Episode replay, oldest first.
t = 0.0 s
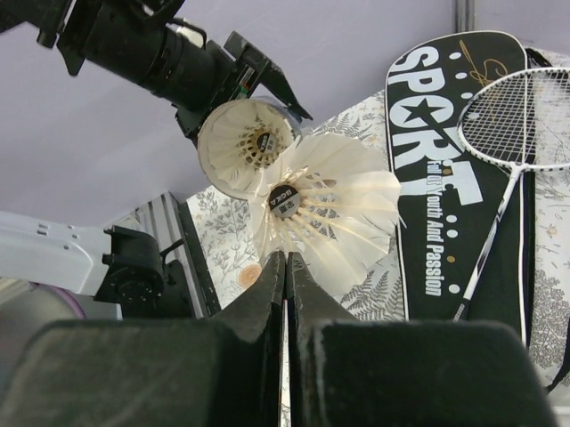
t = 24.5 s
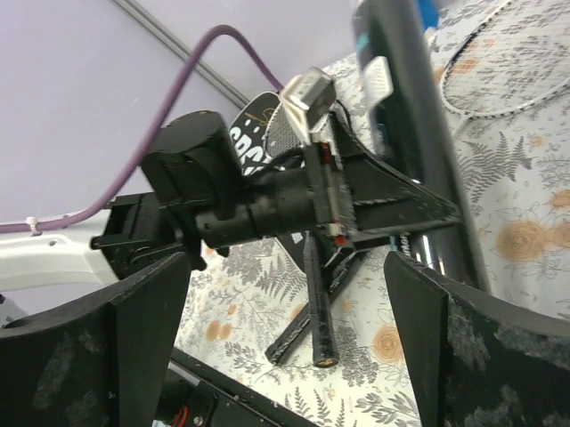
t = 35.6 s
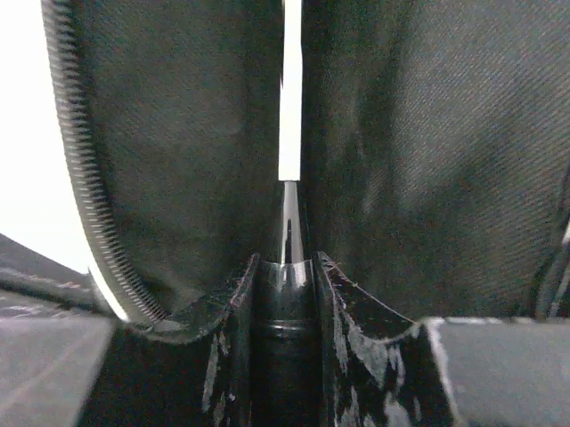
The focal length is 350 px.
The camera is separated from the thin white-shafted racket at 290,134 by 4.4 in.
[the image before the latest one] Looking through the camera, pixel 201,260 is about 12.2 in away.
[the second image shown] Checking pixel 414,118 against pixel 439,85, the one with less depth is pixel 414,118.
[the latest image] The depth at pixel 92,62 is 3.6 in.
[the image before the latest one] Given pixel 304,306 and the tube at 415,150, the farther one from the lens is pixel 304,306.
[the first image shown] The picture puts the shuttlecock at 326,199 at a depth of 6.3 in.
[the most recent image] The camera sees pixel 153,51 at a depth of 4.0 in.
